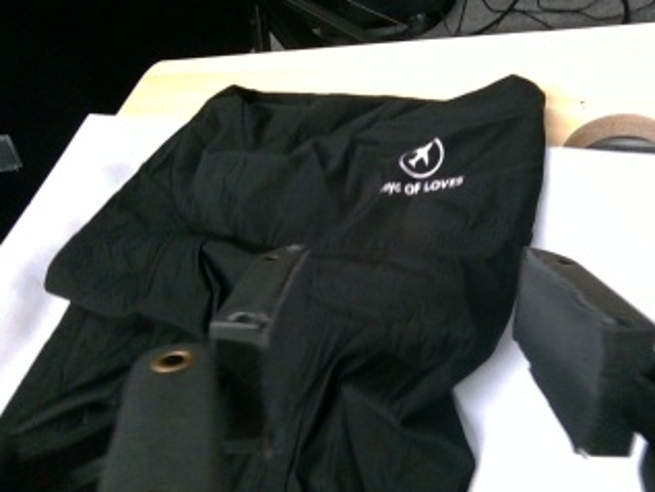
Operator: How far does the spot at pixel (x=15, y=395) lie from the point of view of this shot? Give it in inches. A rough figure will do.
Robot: roughly 14 in
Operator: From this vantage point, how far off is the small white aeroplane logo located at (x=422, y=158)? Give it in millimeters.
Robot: roughly 228 mm
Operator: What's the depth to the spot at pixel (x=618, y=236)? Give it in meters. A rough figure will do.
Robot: roughly 0.17 m
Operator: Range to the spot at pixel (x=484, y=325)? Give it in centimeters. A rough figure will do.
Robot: roughly 16 cm
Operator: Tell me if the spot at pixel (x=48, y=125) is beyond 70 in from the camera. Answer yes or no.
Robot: no
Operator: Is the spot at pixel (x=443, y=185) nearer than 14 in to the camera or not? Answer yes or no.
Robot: yes
